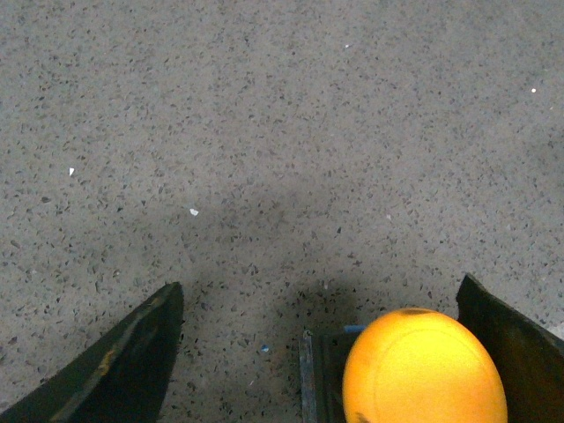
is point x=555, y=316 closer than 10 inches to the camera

Yes.

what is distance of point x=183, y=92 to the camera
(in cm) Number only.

18.8

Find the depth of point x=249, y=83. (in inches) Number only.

7.8

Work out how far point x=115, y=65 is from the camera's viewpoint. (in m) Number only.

0.187

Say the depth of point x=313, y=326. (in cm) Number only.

14.9

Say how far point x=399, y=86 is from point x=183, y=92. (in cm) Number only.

13.1

